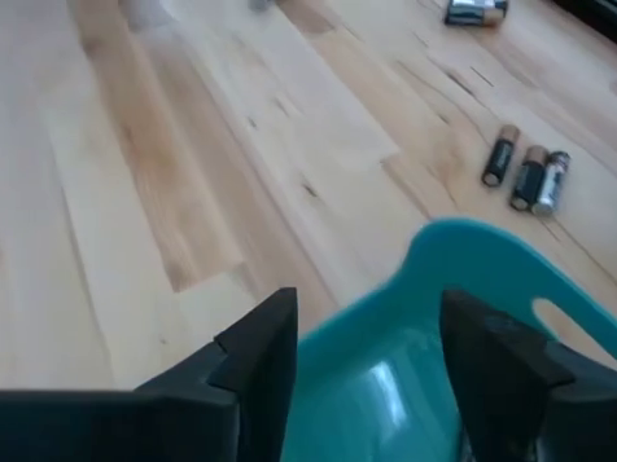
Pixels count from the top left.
Q1. Relative to the gripper's current aim, how far over and up or down is the dark battery @ (533, 167) (cm)? Answer in a sentence.
A1. Move the gripper 12.1 cm to the right and 0.3 cm up.

Q2. would 15 cm of forward travel leave the gripper short of the teal bin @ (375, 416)
A2. no

Q3. In this wrist-cam shot, is the teal bin on the left or the right side of the fingers? Tell me briefly.
A3. Right, I think.

Q4. Depth of the dark battery @ (533, 167) from the viewer (cm)? Tell me briefly.
A4. Estimated at 26.7 cm.

